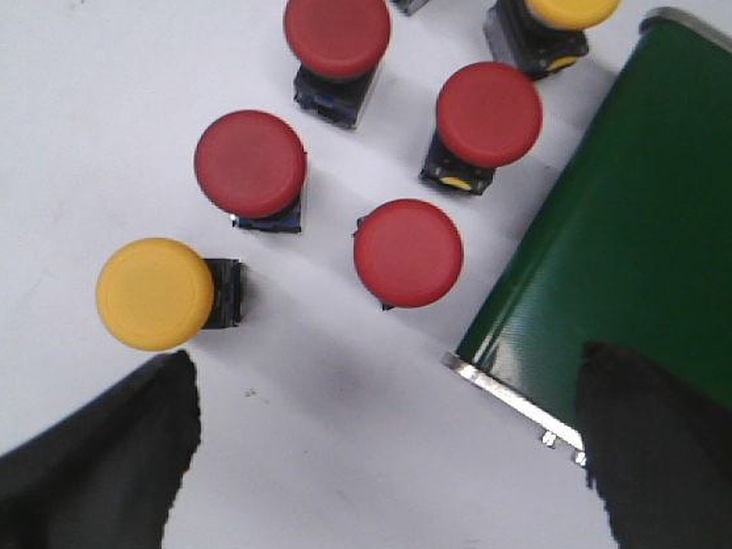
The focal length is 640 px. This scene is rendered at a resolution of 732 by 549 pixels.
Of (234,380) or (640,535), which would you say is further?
(234,380)

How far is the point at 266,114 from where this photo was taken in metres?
0.224

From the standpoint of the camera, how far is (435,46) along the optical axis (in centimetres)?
29.9

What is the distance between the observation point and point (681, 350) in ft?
0.747

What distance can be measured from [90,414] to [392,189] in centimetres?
22.0

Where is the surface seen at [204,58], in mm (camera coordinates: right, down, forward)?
(-75, -100, 299)

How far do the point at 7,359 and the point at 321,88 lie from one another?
0.180m

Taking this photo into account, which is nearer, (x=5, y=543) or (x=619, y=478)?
(x=5, y=543)

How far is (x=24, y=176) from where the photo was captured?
29.4 cm

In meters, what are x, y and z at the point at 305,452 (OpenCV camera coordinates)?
(-0.027, 0.079, 0.292)

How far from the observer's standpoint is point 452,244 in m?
0.221

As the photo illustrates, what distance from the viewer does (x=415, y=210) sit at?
22.2 cm

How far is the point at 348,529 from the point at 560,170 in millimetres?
188

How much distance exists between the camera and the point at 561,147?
0.967 ft

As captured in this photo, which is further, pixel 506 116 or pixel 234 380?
pixel 234 380

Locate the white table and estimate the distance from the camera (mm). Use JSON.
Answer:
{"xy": [72, 116], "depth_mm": 296}

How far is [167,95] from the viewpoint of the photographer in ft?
0.976

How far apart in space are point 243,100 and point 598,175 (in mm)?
163

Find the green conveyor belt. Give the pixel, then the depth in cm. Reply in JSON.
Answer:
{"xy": [676, 246], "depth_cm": 22.9}
